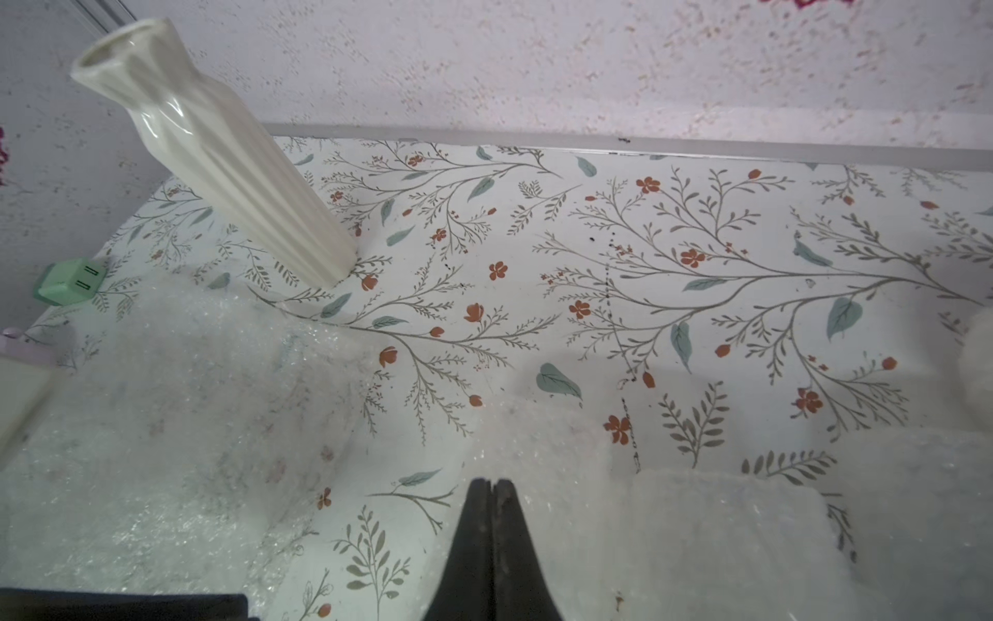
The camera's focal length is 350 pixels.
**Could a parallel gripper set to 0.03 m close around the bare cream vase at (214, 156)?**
No.

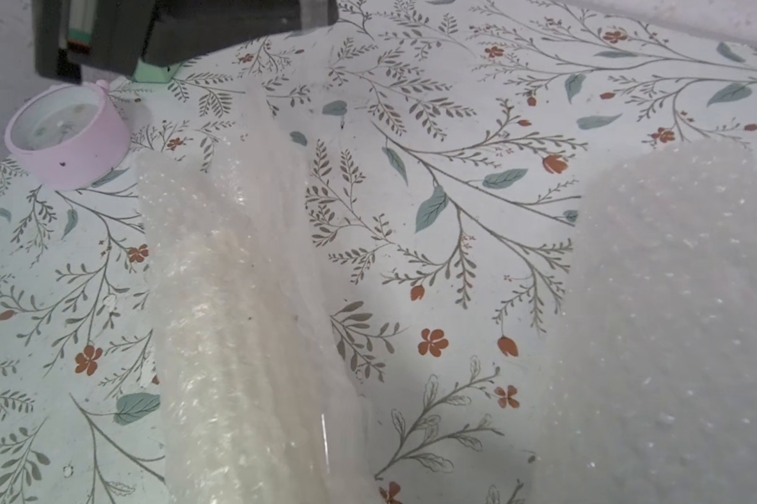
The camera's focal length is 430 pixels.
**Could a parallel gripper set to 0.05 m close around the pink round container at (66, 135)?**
No.

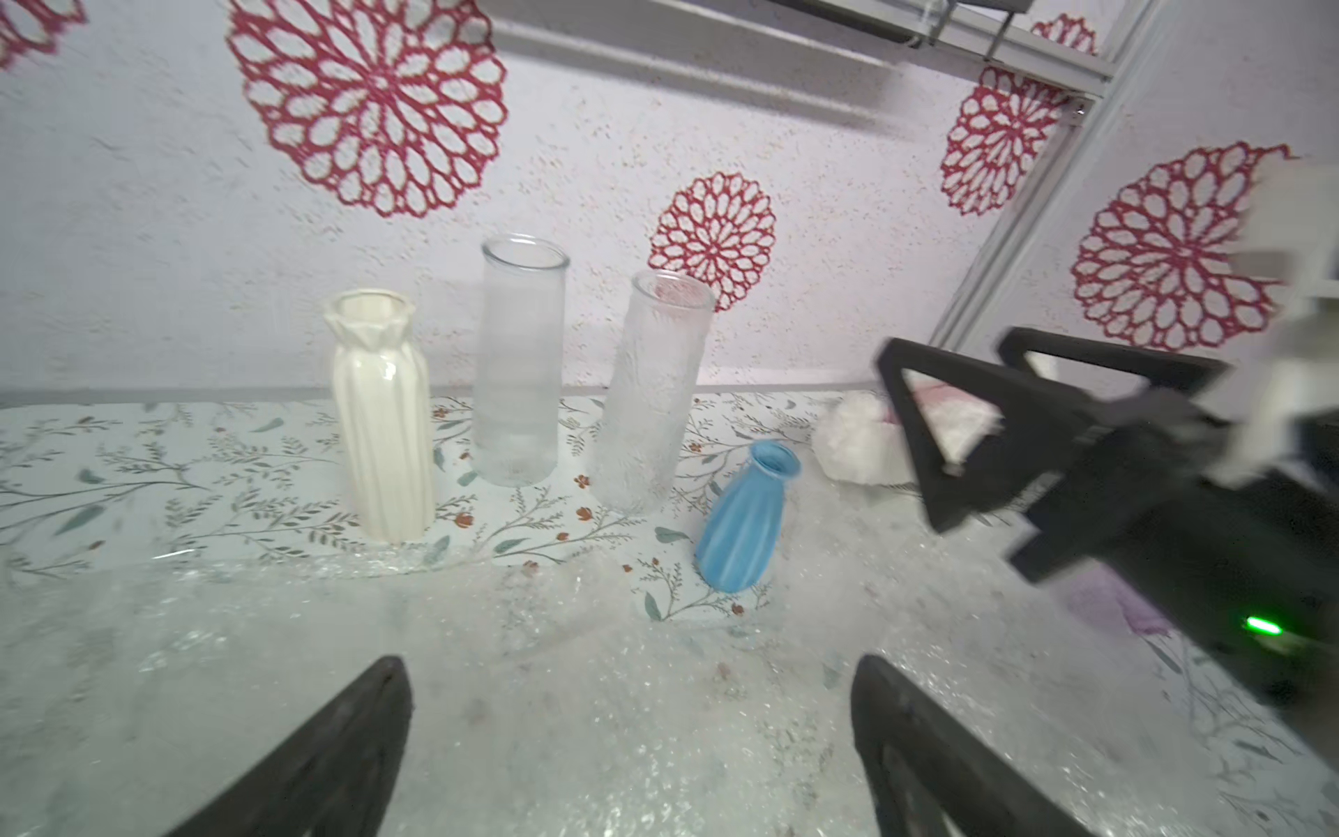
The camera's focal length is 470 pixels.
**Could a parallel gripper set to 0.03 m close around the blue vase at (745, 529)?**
No.

